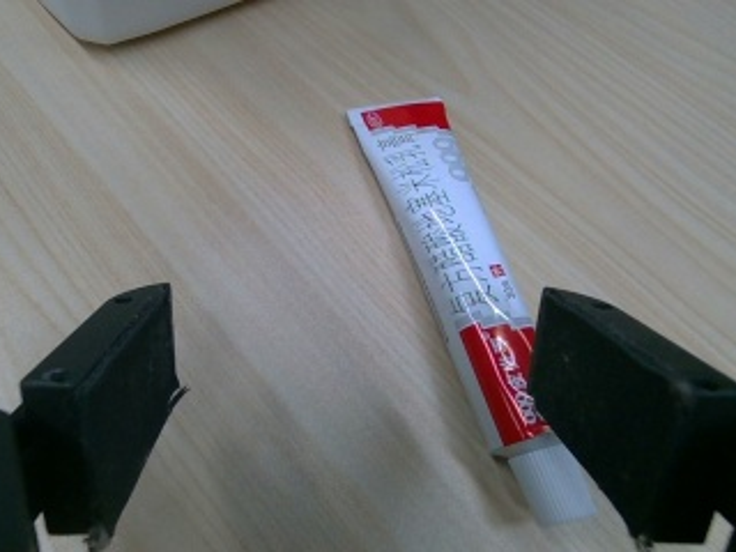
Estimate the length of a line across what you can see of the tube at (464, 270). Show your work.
Actual size ≈ 13.2 cm
Edges: (393, 105), (572, 522)
Apparent size = √((572 − 393)² + (522 − 105)²) = 454 px
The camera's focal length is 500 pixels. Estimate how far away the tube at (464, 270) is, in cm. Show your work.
Depth = focal length × actual size ÷ apparent size = 500 × 13.2 ÷ 454 = 14.5 cm
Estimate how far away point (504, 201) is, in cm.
17.2
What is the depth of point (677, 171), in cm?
19.4
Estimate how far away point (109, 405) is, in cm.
6.7
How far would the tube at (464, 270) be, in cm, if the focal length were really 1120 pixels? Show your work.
Depth = focal length × actual size ÷ apparent size = 1120 × 13.2 ÷ 454 = 32.6 cm
